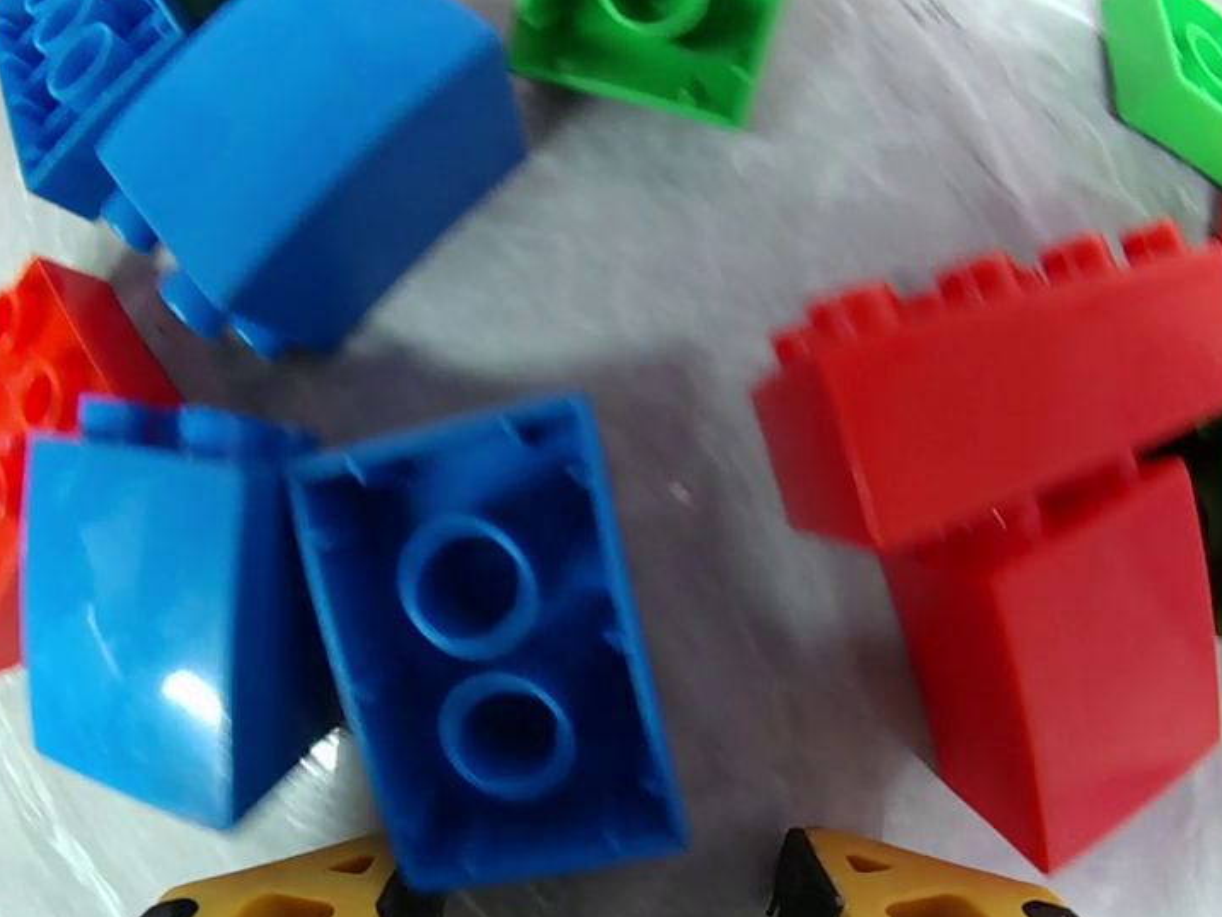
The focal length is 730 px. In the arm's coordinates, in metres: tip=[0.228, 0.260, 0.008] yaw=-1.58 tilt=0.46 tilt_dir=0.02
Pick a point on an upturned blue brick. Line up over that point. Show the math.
Upturned blue brick: pixel (489, 665)
Going straight down, the gripper lands at: (619, 854)
Gap right in the picture ≈ -0.013 m
Gap up in the picture ≈ 0.033 m
Picture right, in the arm's axes = (cos(yaw), sin(yaw)) = (cos(-1.58), sin(-1.58)) = (-0.009, -1.000)
Picture up, in the arm's axes = (-sin(yaw), cos(yaw)) = (1.000, -0.009)
Move = gap right * picture right + gap up * picture up = -0.013 * (-0.009, -1.000) + 0.033 * (1.000, -0.009) = (0.033, 0.013) m
Target = tip + move = (0.228, 0.260) + (0.033, 0.013) = (0.261, 0.273) m
Length of the move = sqrt(0.033^2 + 0.013^2) = 0.035 m
Lined up before moving (within 0.02 m)? 0.035 >= 0.02, so no
